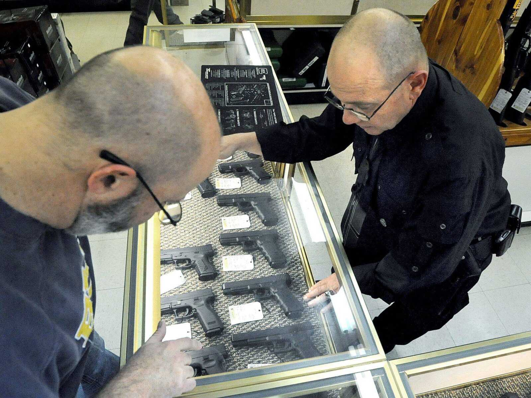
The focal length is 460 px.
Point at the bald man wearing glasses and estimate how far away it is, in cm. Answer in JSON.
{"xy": [401, 172], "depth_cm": 109.0}
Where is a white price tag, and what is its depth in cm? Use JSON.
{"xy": [245, 313], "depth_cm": 115.5}
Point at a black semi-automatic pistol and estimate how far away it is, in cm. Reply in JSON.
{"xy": [281, 339], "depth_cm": 108.7}
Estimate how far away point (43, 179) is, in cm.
64.0
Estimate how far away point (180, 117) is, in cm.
65.8
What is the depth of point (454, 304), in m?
1.27
